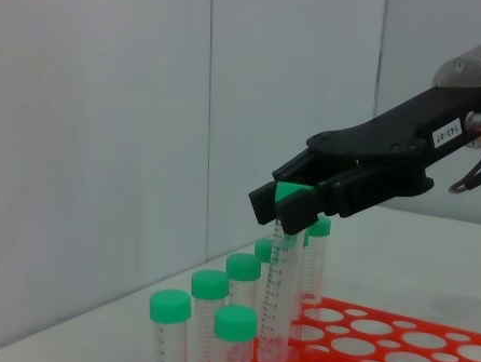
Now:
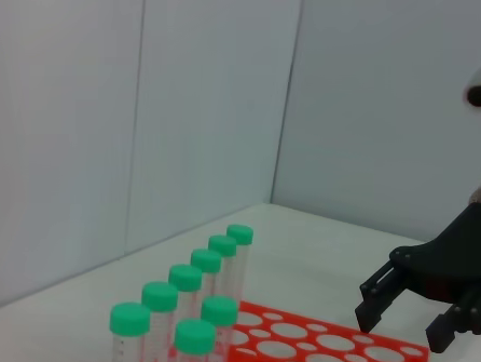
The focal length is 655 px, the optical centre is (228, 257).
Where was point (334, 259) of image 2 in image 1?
[441, 260]
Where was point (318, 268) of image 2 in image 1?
[421, 269]
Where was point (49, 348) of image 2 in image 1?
[125, 348]
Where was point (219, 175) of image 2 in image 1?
hidden
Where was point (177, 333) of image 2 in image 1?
[216, 319]
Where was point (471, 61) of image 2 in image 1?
out of view
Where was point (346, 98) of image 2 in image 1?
hidden
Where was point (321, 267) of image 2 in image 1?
[425, 268]
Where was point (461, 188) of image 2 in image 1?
out of view
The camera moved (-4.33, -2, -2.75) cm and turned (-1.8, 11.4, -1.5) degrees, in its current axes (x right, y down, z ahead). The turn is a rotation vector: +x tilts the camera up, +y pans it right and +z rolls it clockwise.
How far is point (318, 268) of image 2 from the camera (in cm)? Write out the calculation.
In image 1: (421, 269)
Lens distortion: small
Without the rotation = (421, 269) rotated by (1.8, -11.4, 1.5) degrees = (285, 251)
Disparity in x = 285 − 318 = -33 px
Pixels from centre = 285 − 228 = 57 px
Depth = (focal length × move right − pixels from centre × move ahead) ÷ disparity = (655 × (-4.33) − 57 × (-2.75)) ÷ (-33) = (-2836.15 − (-156.75)) ÷ (-33) = -2679.4 ÷ (-33) = 81.2 cm
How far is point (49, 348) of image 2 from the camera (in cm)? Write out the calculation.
In image 1: (125, 348)
Lens distortion: small
Without the rotation = (125, 348) rotated by (1.8, -11.4, 1.5) degrees = (-16, 327)
Disparity in x = -16 − 49 = -65 px
Pixels from centre = -16 − 228 = -244 px
Depth = (focal length × move right − pixels from centre × move ahead) ÷ disparity = (655 × (-4.33) − (-244) × (-2.75)) ÷ (-65) = (-2836.15 − 671) ÷ (-65) = -3507.15 ÷ (-65) = 54.0 cm
